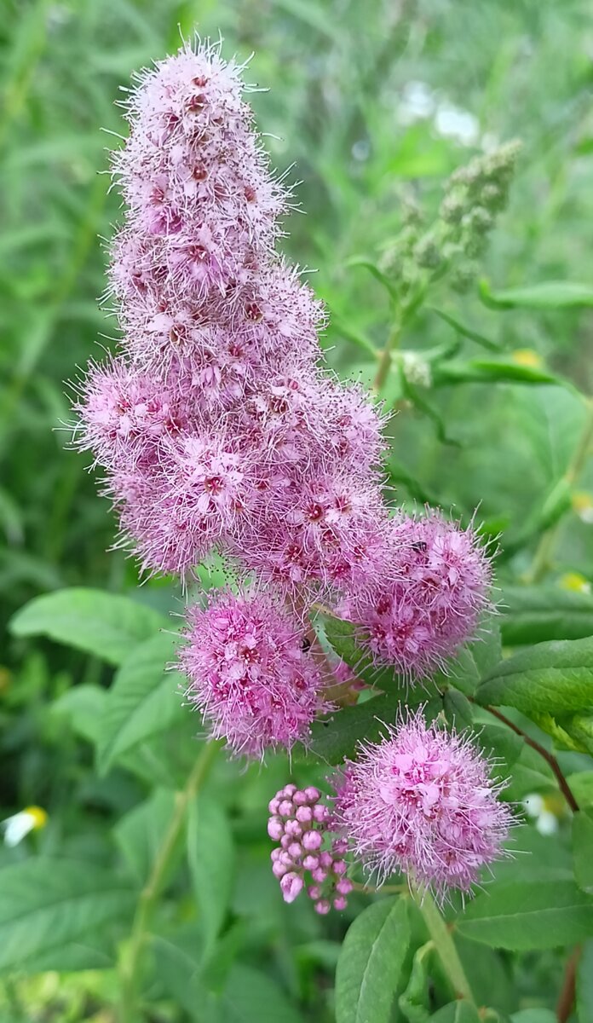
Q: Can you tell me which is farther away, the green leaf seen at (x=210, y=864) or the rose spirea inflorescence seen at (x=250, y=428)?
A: green leaf
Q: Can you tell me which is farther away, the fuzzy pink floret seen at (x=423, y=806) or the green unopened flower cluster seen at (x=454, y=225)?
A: green unopened flower cluster
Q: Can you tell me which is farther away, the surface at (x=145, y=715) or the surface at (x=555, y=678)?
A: surface at (x=145, y=715)
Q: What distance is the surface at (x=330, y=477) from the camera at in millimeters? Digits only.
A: 198
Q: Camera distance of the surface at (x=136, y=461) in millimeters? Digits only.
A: 201
